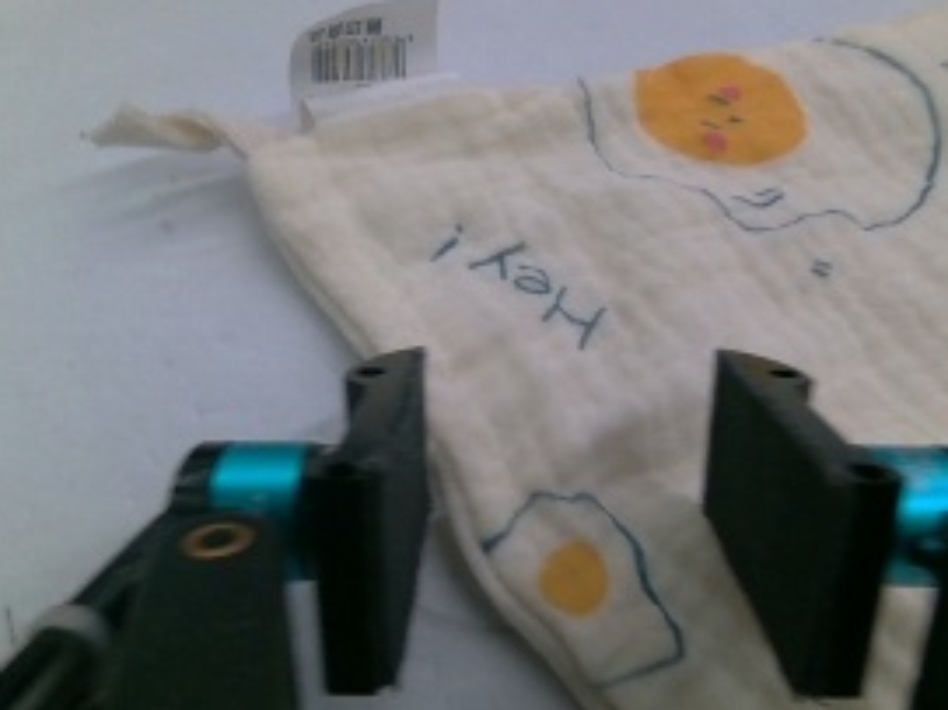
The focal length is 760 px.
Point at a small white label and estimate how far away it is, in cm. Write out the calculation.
Position in the image: (369, 47)
Endpoints: (354, 7), (371, 82)
Apparent span = √((371 − 354)² + (82 − 7)²) = 77 px
True span ≈ 1.4 cm
Distance = focal length × true span / apparent span = 760 × 1.4 / 77 = 13.8 cm
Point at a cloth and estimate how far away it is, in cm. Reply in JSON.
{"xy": [911, 204], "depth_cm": 13.7}
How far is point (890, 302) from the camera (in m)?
0.12
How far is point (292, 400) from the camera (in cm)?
11.5
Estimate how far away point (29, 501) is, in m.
0.10
